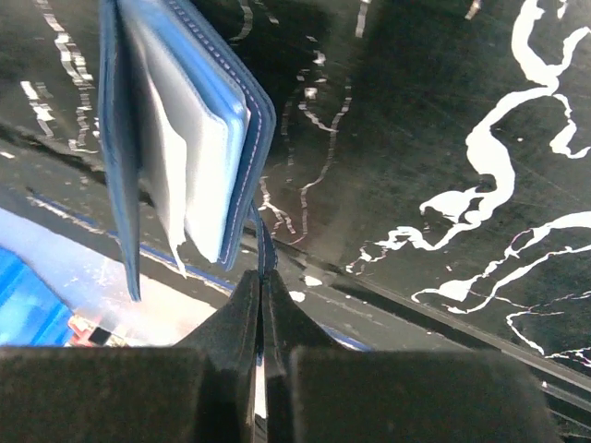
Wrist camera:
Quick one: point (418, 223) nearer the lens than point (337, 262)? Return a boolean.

true

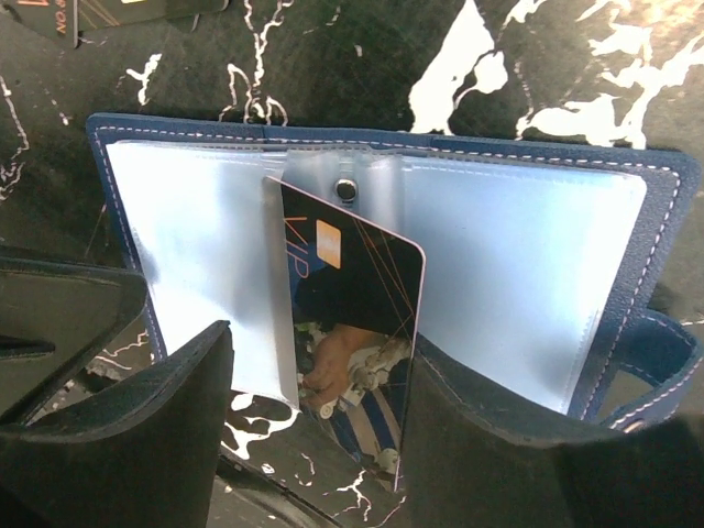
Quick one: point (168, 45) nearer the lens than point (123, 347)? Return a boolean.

true

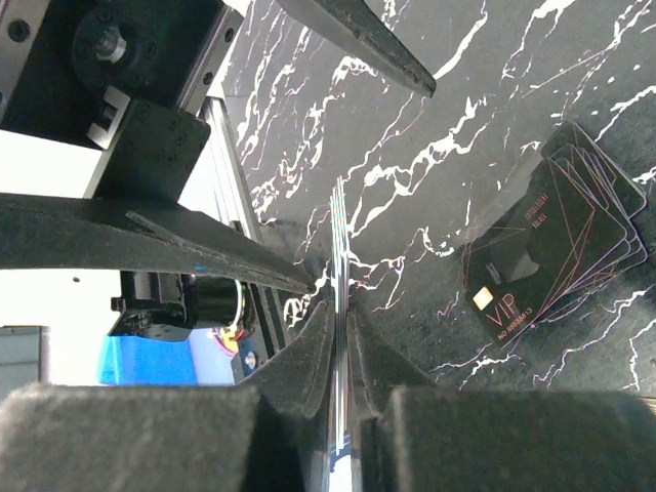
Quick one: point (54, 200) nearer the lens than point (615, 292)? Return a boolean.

true

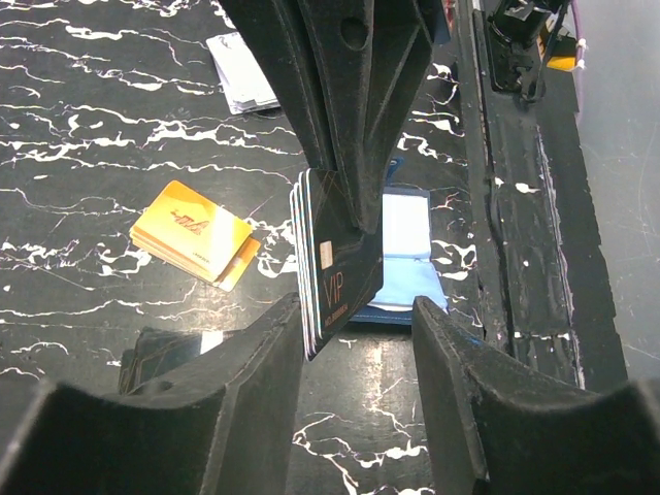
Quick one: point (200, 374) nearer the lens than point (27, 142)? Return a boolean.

true

